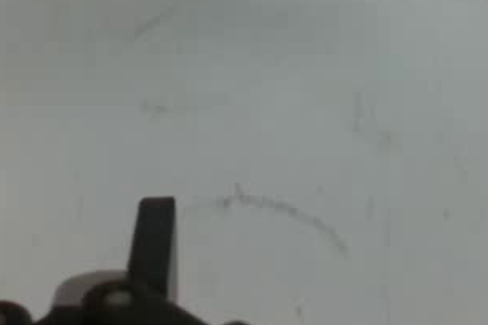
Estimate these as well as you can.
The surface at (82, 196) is zero inches above the tabletop.
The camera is fifteen inches above the tabletop.
